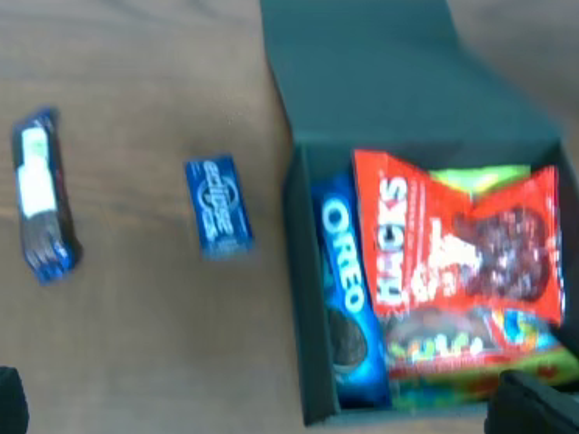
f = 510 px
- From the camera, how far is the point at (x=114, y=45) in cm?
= 46.7
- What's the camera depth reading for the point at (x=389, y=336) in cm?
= 35.9
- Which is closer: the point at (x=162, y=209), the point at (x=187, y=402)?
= point at (x=187, y=402)
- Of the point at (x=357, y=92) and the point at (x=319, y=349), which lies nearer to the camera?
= point at (x=319, y=349)
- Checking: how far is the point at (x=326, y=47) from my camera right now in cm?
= 49.2
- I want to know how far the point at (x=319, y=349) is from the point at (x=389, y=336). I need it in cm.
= 7.5
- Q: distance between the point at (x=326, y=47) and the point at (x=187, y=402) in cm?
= 34.4
